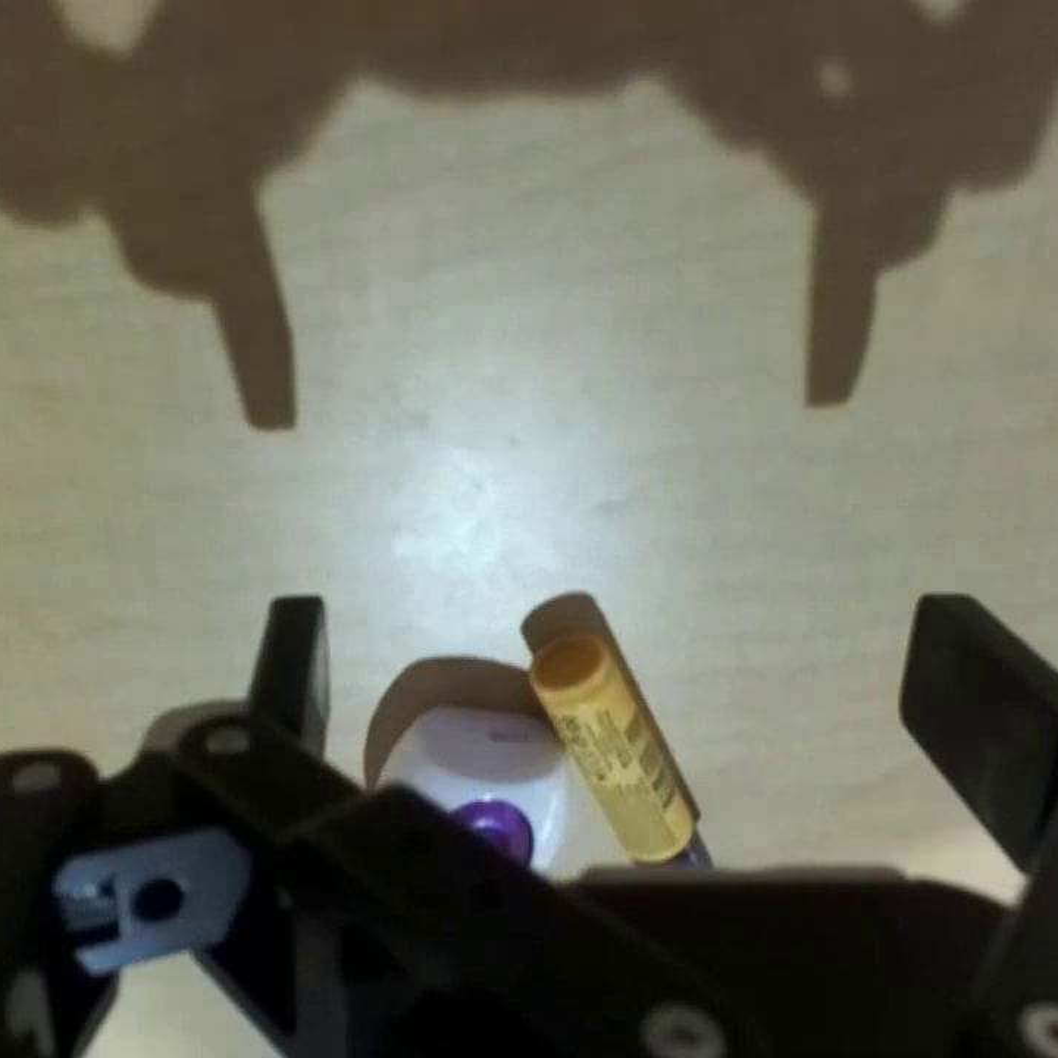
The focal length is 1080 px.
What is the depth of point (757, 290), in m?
0.173
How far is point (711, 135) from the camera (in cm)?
16.1
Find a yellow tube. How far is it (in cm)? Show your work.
Pixel: (600, 717)
Edges: (579, 768), (653, 726)
Span in pixels = √((653 - 579)² + (768 - 726)²) = 85 px
True span ≈ 1.6 cm
Depth = focal length · true span / span in pixels = 1080 · 1.6 / 85 = 20.3 cm
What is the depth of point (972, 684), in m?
0.142
